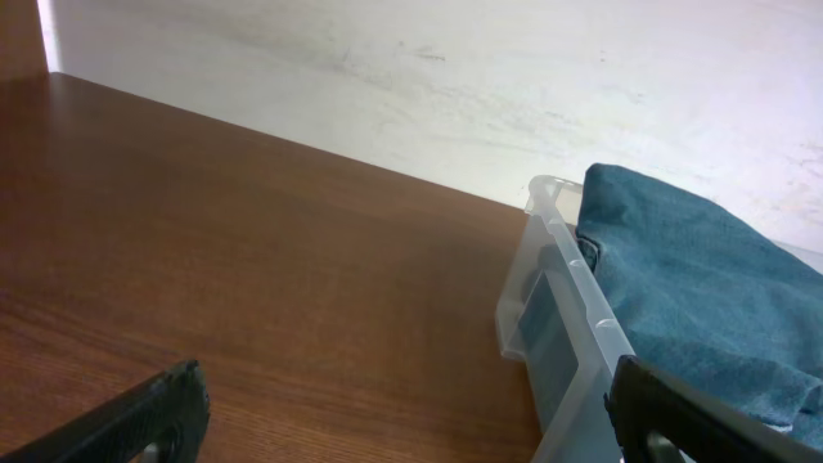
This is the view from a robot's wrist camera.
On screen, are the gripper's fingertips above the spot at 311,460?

Yes.

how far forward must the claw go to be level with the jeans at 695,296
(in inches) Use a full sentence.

The axial distance from the jaws to the jeans at 695,296 is 6 in.

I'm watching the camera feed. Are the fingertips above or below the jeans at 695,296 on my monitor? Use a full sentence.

In the image, the fingertips are below the jeans at 695,296.

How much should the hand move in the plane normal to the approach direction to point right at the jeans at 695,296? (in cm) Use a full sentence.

In the gripper's own frame, pointing the fingers straight at the jeans at 695,296 calls for a shift of 19 cm right and 9 cm down.

